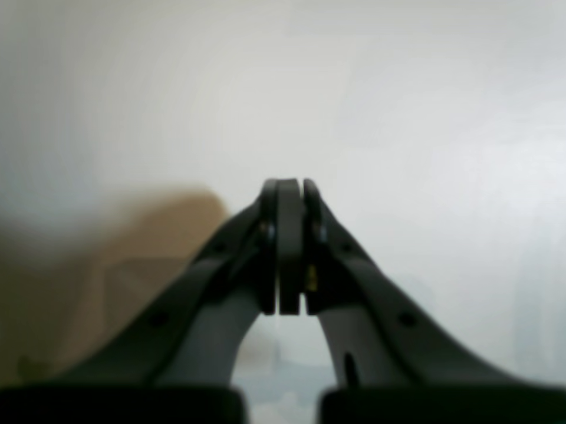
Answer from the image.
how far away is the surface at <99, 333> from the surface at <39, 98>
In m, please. 0.142 meters
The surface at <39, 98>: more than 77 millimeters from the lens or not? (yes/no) Yes
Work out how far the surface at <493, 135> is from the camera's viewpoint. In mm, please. 158 millimeters
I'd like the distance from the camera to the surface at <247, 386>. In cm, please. 18.7 centimeters
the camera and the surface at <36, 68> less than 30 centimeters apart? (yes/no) Yes
